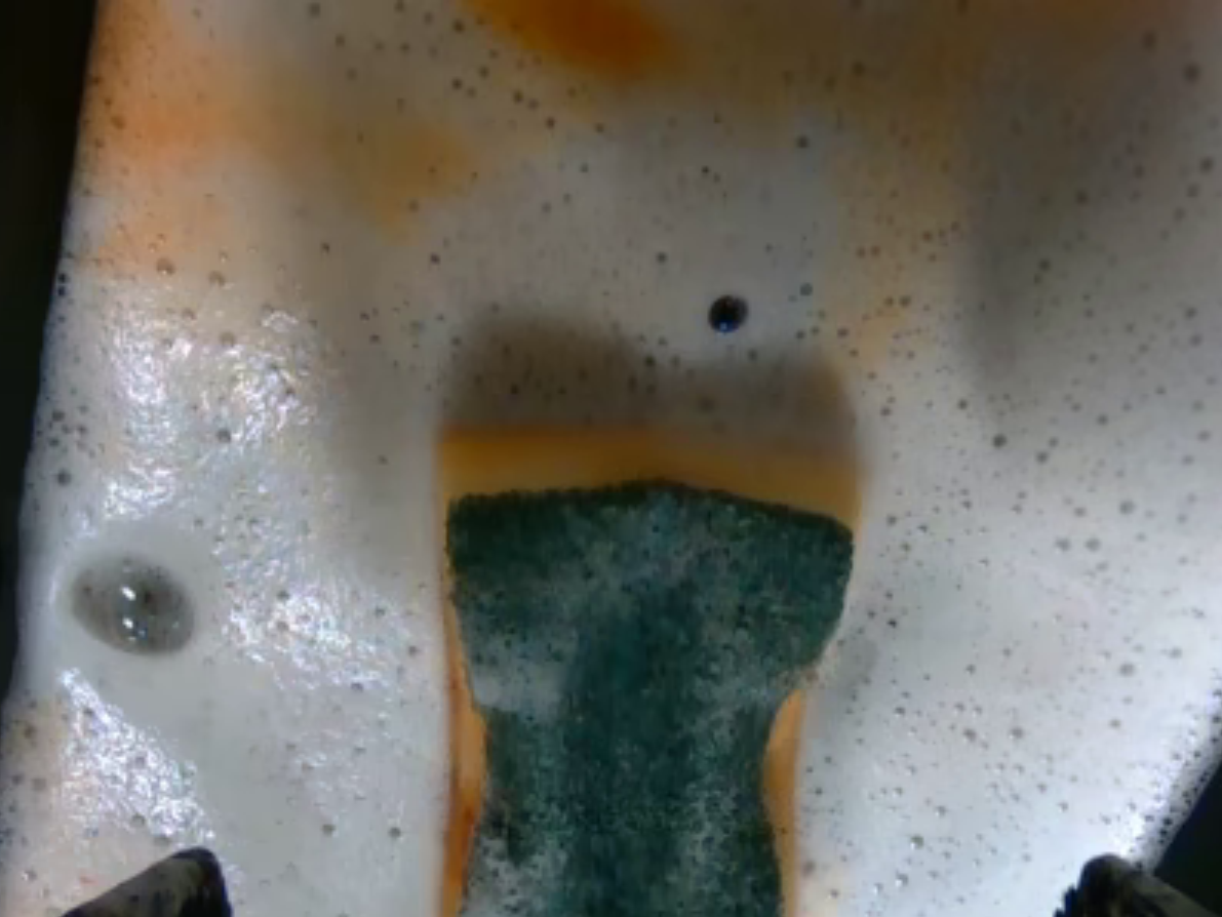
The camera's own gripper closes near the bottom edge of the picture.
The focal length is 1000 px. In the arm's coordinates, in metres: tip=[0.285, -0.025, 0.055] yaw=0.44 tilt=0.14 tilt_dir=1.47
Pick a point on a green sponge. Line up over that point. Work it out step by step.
Green sponge: at (641, 767)
Where the gripper would land: (620, 719)
Offset right in the image: about 0.003 m
Offset up in the image: about -0.008 m
Image right, in the arm's axes = (cos(yaw), sin(yaw)) = (cos(0.44), sin(0.44)) = (0.905, 0.426)
Image up, in the arm's axes = (-sin(yaw), cos(yaw)) = (-0.426, 0.905)
Move = offset right * image right + offset up * image up = 0.003 * (0.905, 0.426) + (-0.008) * (-0.426, 0.905) = (0.006, -0.006) m
New position = tip + move = (0.285, -0.025) + (0.006, -0.006) = (0.291, -0.031) m
Length of the move = sqrt(0.006^2 + (-0.006)^2) = 0.008 m
Lined up before moving (within 0.02 m)? 0.008 < 0.02, so yes
